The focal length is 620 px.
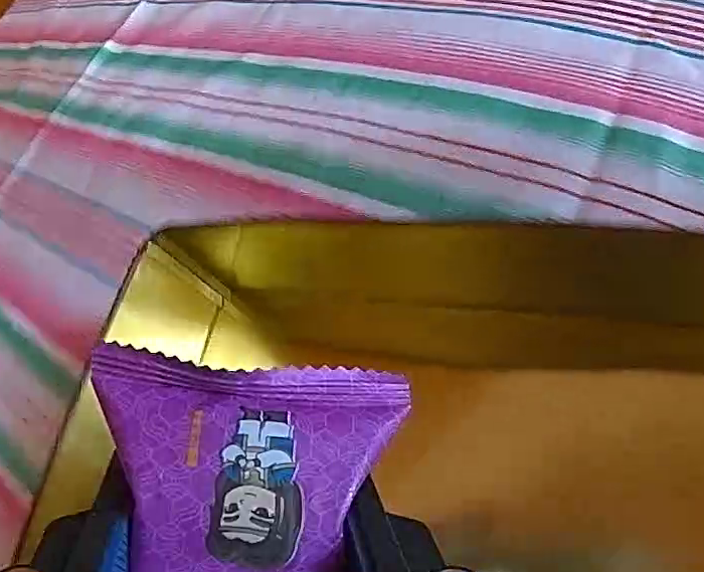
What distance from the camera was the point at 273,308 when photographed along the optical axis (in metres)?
0.240

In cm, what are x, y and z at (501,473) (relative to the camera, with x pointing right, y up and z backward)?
(4.7, -5.6, -18.0)

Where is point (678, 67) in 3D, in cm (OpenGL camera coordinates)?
(13.2, 8.4, -21.0)

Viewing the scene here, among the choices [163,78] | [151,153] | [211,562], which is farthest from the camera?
[163,78]

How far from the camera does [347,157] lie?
0.254m

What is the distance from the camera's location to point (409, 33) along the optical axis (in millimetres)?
272

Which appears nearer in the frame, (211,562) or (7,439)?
(211,562)

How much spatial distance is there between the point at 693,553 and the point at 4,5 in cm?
80.8

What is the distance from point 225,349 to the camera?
0.787 feet

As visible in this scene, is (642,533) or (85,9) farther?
(85,9)

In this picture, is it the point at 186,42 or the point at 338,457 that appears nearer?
the point at 338,457

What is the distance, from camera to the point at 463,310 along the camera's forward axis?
203mm

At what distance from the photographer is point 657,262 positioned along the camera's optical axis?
149 millimetres

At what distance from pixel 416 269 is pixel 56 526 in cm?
12.9

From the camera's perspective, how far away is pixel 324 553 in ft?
0.312

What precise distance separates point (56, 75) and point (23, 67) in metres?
0.066

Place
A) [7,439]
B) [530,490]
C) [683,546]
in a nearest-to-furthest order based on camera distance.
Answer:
[683,546], [530,490], [7,439]

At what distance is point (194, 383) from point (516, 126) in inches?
6.84

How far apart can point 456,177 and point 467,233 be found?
0.231 feet

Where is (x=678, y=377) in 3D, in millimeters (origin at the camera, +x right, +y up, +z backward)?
(101, -26, -170)

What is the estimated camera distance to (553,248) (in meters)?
0.159

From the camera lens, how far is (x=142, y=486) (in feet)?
0.311
